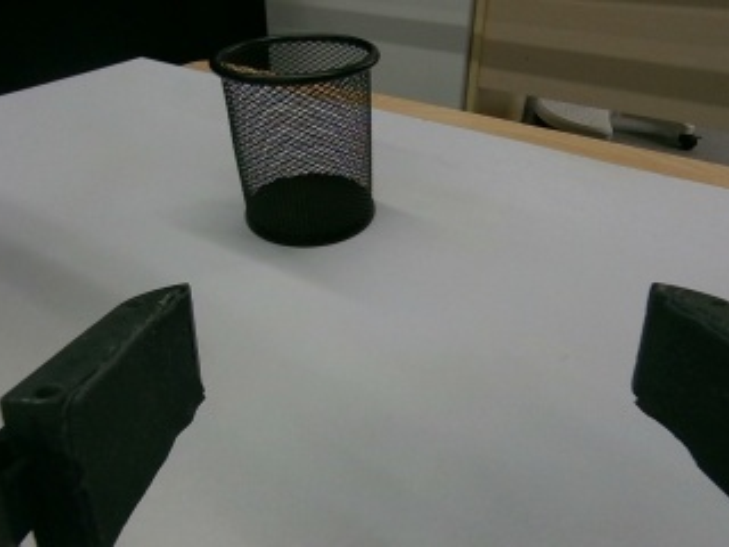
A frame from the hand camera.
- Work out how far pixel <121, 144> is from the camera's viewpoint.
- 41.5 cm
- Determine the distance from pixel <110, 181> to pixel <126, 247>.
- 9.7 cm
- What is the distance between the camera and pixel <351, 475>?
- 17.8 cm
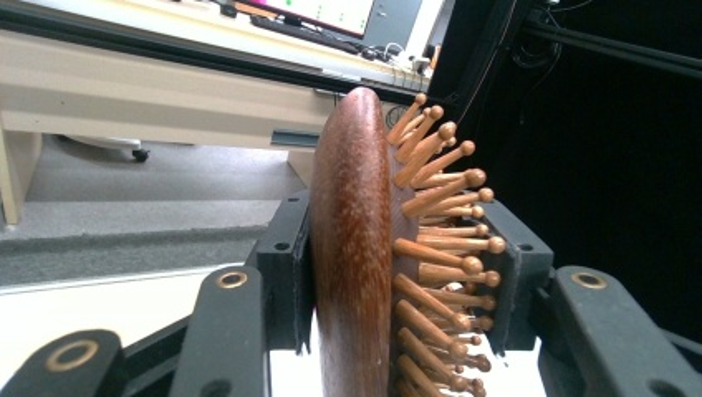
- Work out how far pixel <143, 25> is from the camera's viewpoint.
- 98.2 cm
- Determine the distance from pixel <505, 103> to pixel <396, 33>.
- 338.0 cm
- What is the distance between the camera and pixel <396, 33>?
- 428.4 cm
